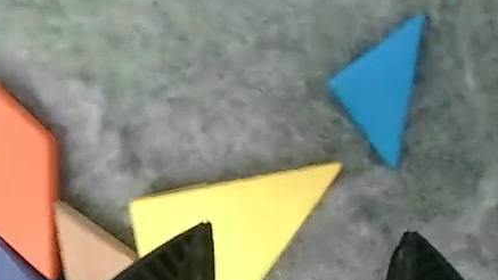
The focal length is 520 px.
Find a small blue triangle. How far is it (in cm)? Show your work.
Position in the image: (382, 90)
Opposite edges: (332, 77), (411, 92)
Size in pixels = √((411 - 332)² + (92 - 77)²) = 80 px
Physical size ≈ 2.4 cm
Distance = focal length × physical size / size in pixels = 520 × 2.4 / 80 = 15.6 cm
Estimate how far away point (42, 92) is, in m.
0.177
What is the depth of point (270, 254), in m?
0.168
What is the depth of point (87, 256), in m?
0.173
